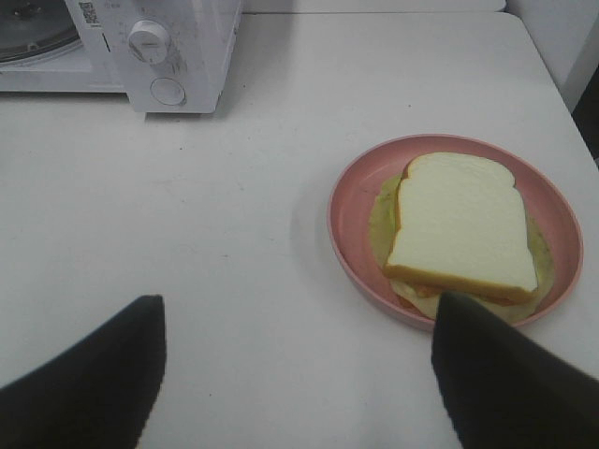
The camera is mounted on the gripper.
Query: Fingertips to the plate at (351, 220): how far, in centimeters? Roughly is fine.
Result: Around 32cm.
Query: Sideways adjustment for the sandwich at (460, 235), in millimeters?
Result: 130mm to the right.
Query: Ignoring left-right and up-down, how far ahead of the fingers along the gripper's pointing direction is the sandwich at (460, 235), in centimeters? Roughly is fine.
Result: Around 23cm.
